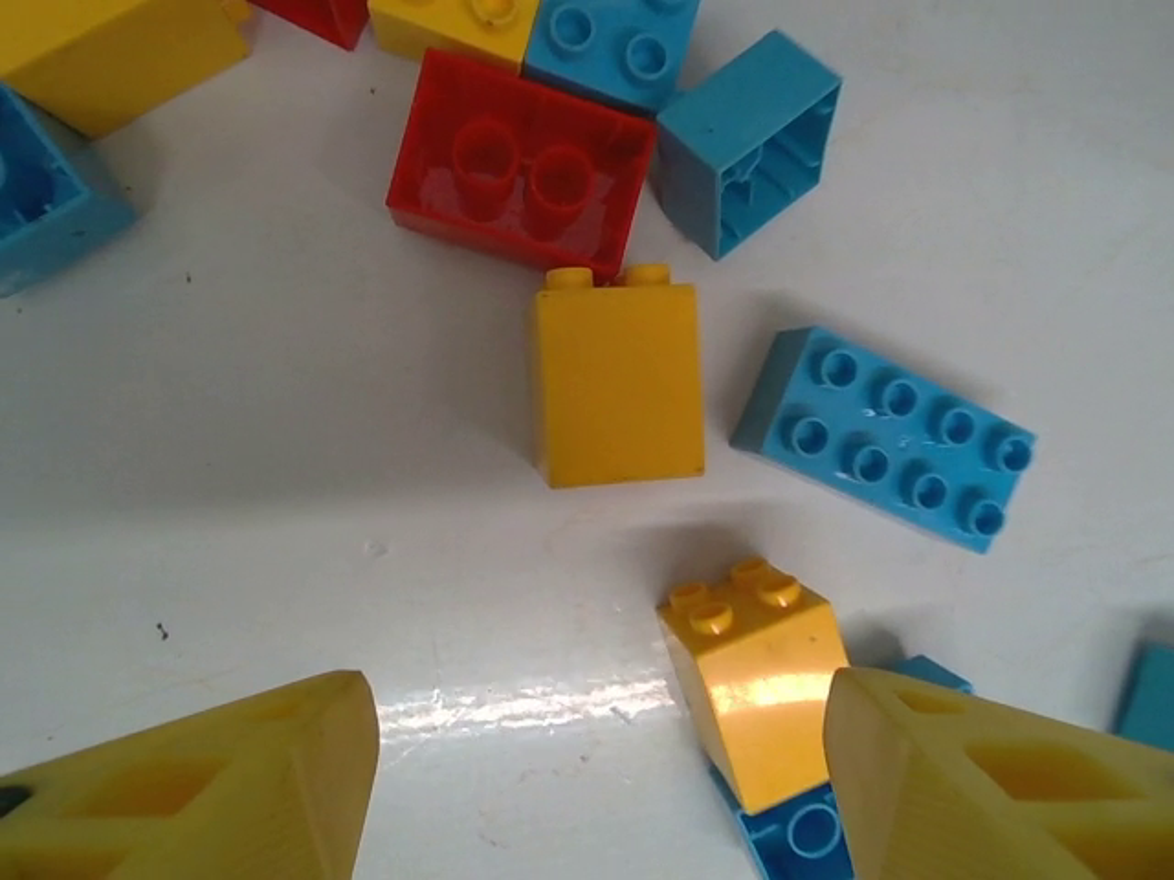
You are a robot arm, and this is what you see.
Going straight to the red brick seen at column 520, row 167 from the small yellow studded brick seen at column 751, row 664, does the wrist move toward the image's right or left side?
Left
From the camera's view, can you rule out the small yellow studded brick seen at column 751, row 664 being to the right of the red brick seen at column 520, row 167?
No
